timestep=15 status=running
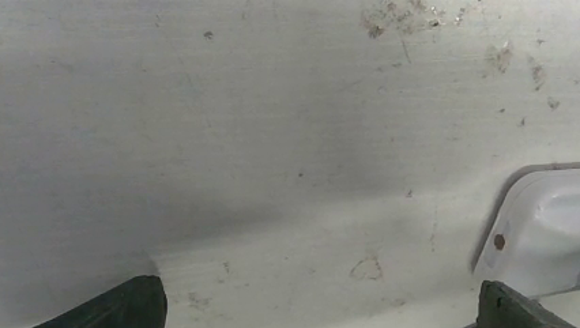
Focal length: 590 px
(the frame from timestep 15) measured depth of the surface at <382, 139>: 15.6 cm
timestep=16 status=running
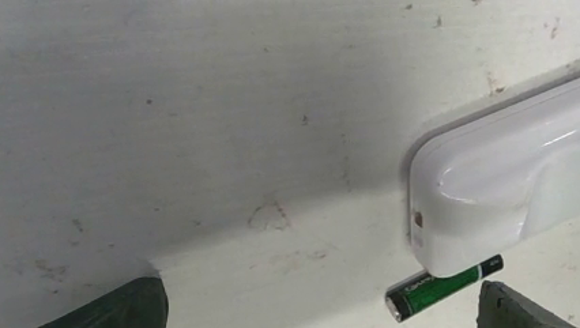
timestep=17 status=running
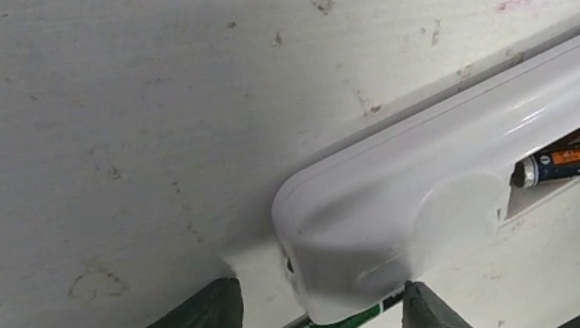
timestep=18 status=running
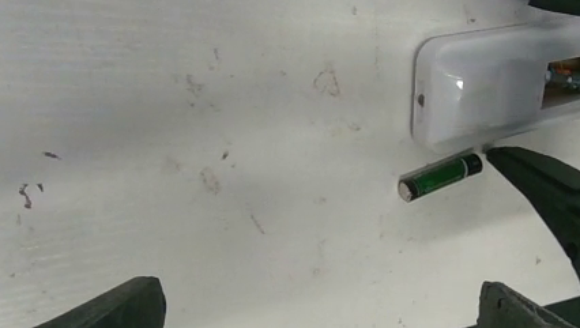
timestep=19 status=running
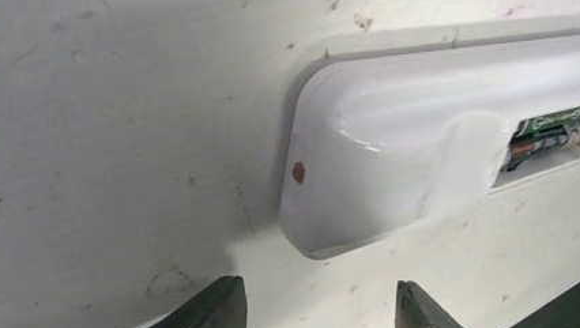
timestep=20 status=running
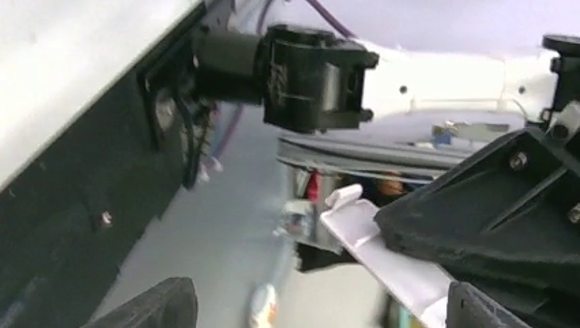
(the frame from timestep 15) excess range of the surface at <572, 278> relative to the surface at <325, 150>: 3.7 cm
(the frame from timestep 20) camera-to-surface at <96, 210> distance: 40.7 cm
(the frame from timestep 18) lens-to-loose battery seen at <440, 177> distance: 26.9 cm
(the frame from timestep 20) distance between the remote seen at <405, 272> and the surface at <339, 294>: 279.9 cm
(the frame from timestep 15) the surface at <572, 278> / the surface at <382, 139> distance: 8.9 cm
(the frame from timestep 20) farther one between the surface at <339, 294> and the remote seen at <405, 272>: The surface at <339, 294>
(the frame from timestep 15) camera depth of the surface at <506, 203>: 18.5 cm
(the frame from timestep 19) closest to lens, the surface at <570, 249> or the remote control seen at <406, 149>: The remote control seen at <406, 149>
